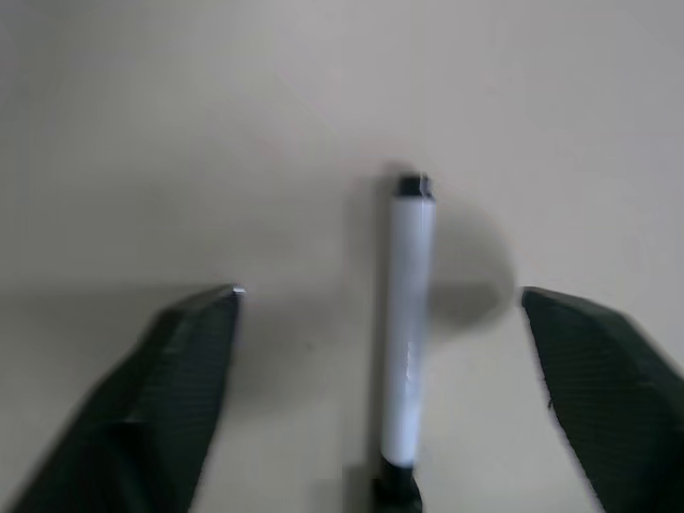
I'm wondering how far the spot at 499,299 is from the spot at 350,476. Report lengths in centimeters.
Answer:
6.2 centimeters
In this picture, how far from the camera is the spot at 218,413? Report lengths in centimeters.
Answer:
8.2 centimeters
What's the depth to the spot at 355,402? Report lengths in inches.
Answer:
4.3 inches
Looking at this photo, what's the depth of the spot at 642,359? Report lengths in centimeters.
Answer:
6.7 centimeters
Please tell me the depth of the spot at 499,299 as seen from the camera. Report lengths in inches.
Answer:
4.2 inches
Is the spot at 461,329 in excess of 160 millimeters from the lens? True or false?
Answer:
False
